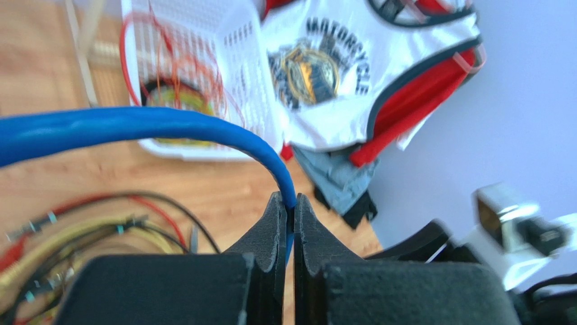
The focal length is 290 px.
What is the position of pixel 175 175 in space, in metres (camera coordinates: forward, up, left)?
(0.486, -0.017, 0.195)

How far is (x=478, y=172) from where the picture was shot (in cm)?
65.9

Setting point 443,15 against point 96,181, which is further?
point 443,15

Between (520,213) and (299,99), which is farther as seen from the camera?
(299,99)

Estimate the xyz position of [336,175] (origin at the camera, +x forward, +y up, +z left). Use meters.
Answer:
(0.718, -0.026, -0.108)

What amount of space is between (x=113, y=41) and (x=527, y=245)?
0.623 meters

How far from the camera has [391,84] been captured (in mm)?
613

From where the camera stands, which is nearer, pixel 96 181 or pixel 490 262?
pixel 490 262

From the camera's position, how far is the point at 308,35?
2.213ft

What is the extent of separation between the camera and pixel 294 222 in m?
0.105

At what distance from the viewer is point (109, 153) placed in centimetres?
43.3

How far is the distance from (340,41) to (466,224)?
519mm

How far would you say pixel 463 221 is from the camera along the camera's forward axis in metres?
0.692

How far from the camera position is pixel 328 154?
29.44 inches

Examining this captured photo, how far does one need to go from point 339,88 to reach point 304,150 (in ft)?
0.565

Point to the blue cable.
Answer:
[135, 125]

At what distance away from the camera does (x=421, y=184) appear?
74.2cm

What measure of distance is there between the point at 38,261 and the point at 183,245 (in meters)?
0.162
